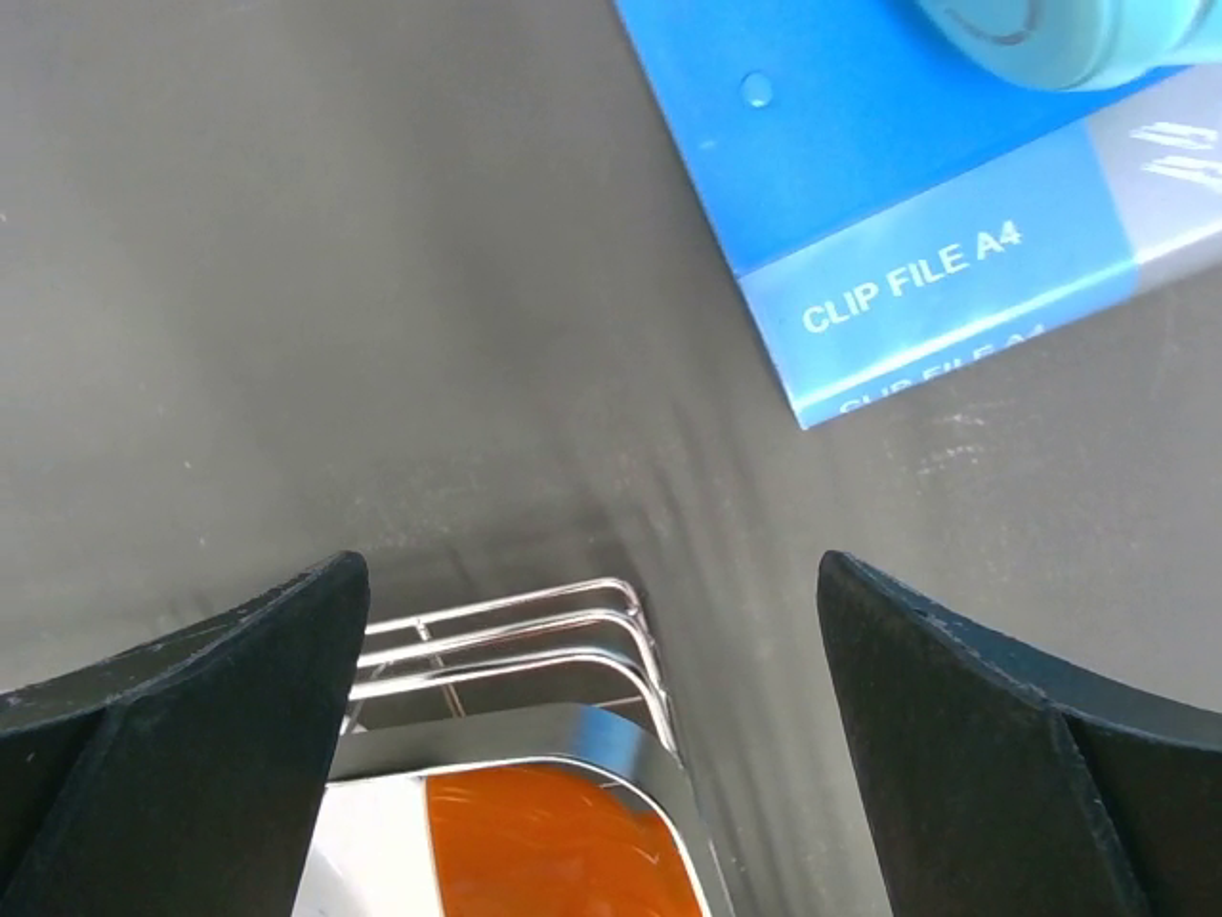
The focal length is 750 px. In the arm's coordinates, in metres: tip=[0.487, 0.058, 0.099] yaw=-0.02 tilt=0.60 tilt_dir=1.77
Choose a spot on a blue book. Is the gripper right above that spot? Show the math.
Blue book: at (919, 214)
Where the gripper would land: (632, 460)
Offset right in the picture: about 0.069 m
Offset up in the picture: about 0.069 m
Picture right, in the arm's axes = (cos(yaw), sin(yaw)) = (cos(-0.02), sin(-0.02)) = (1.000, -0.020)
Picture up, in the arm's axes = (-sin(yaw), cos(yaw)) = (0.020, 1.000)
Move = offset right * picture right + offset up * picture up = 0.069 * (1.000, -0.020) + 0.069 * (0.020, 1.000) = (0.070, 0.068) m
Target = tip + move = (0.487, 0.058) + (0.070, 0.068) = (0.557, 0.126) m
Length of the move = sqrt(0.070^2 + 0.068^2) = 0.098 m
Lined up (within 0.02 m)? 0.098 >= 0.02, so no
